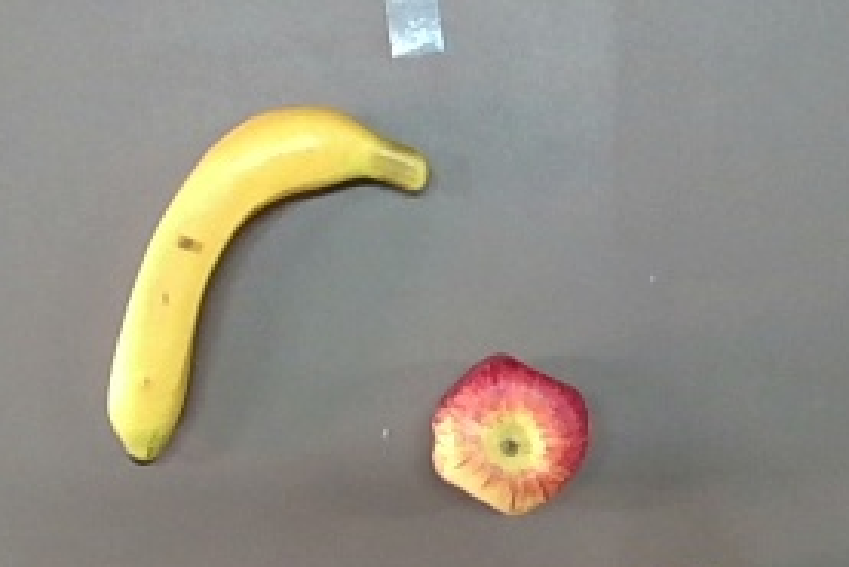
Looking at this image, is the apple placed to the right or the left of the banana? right
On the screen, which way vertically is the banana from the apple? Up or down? up
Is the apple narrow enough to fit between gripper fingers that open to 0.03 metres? no
